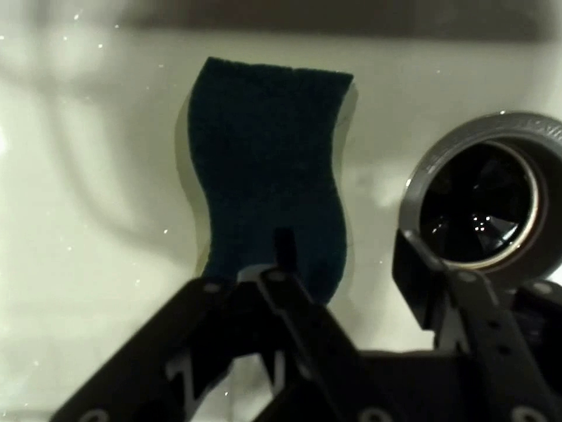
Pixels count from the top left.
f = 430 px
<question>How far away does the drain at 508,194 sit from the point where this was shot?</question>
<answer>243 millimeters.</answer>
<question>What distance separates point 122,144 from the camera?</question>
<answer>218 millimeters.</answer>
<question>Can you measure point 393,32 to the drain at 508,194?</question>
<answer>110 millimeters.</answer>
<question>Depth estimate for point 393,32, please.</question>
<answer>211 millimeters.</answer>
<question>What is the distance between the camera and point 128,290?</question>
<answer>235 millimeters.</answer>
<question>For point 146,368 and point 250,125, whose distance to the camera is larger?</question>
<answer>Point 250,125.</answer>
